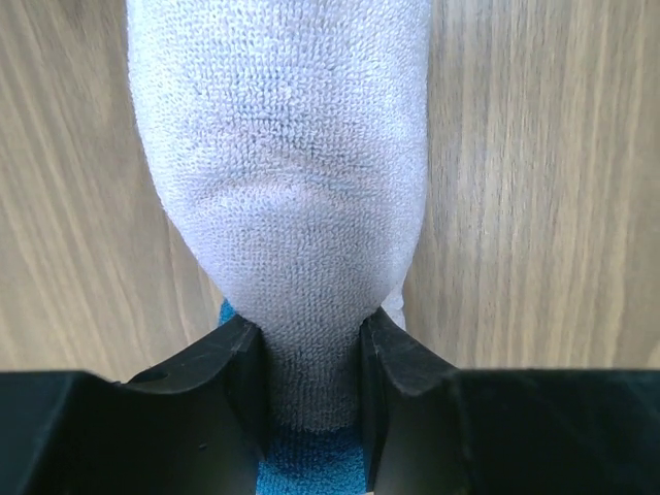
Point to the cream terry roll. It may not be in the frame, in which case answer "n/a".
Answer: (277, 155)
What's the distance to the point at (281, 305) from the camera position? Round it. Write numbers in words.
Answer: ten centimetres
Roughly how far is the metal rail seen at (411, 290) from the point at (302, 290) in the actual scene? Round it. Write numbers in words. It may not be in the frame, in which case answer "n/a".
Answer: n/a
